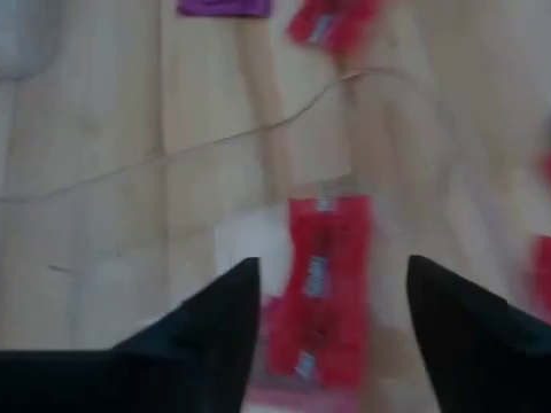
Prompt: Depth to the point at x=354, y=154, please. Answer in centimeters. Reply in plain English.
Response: Somewhere near 26.0 cm.

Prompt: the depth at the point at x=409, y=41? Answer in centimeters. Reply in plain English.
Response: Approximately 28.0 cm.

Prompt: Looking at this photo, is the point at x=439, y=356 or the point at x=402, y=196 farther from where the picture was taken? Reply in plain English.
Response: Probably the point at x=402, y=196.

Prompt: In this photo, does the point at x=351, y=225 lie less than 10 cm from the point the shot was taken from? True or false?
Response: false

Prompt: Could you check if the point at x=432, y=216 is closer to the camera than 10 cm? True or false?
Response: false

